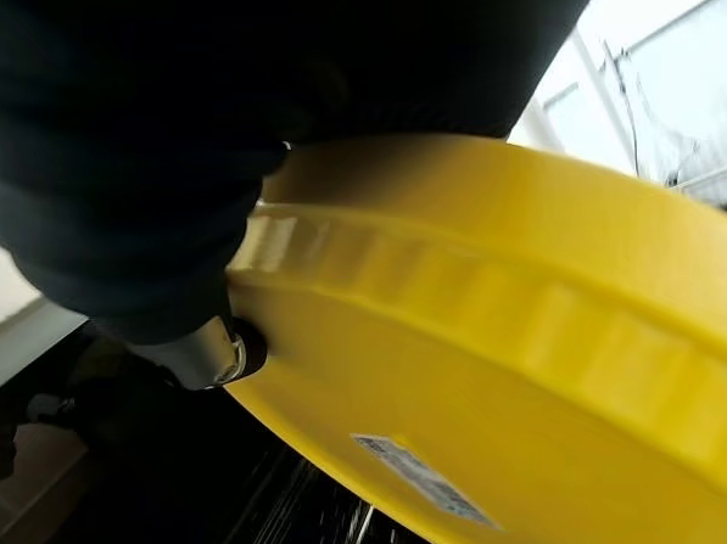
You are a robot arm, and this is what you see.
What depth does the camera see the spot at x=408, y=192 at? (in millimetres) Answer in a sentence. The camera is separated from the spot at x=408, y=192 by 65 mm.
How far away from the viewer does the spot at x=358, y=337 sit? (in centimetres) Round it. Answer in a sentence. In this image, the depth of the spot at x=358, y=337 is roughly 8 cm.
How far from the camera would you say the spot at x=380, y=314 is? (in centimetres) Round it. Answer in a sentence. Along the camera's viewing axis, the spot at x=380, y=314 is 6 cm out.
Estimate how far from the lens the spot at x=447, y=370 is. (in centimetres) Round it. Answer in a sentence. The spot at x=447, y=370 is at a depth of 7 cm.
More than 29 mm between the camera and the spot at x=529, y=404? Yes.
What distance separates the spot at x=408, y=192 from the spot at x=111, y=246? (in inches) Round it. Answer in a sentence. Measured in 3D, the distance from the spot at x=408, y=192 to the spot at x=111, y=246 is 2 in.
